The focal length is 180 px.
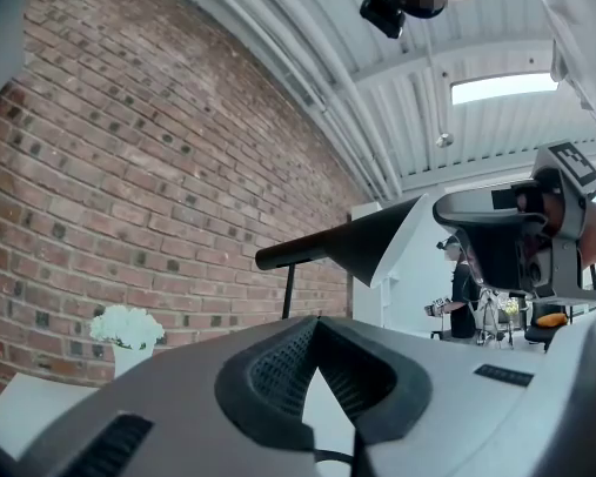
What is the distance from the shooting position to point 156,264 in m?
0.484

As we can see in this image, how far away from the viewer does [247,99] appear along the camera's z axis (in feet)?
2.704

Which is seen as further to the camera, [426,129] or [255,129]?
[426,129]

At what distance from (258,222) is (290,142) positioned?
652 millimetres

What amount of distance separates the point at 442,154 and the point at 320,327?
10.144ft

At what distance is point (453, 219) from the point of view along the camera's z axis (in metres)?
0.123

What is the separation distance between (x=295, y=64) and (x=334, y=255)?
1.491 meters

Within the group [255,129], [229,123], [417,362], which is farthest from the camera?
[255,129]

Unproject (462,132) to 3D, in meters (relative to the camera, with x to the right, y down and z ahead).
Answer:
(2.100, -1.366, 1.508)

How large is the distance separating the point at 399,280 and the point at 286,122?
2.283 m

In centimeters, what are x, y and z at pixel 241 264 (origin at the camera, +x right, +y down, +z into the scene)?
(-23.8, 11.2, 73.7)

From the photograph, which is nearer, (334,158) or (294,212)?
(294,212)

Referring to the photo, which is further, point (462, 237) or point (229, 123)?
point (229, 123)

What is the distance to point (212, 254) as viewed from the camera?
64.0cm

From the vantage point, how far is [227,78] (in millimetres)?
717

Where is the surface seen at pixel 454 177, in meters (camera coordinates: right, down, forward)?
(2.388, -0.917, 2.051)

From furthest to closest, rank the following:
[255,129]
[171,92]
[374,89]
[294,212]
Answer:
[374,89] → [294,212] → [255,129] → [171,92]

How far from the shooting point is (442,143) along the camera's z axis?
1321 mm

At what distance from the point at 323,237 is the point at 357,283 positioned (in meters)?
1.305

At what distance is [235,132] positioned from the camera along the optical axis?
29.97 inches

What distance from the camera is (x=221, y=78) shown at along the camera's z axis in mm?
688

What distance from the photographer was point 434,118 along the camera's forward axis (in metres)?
1.461

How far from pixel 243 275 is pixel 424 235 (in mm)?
2468
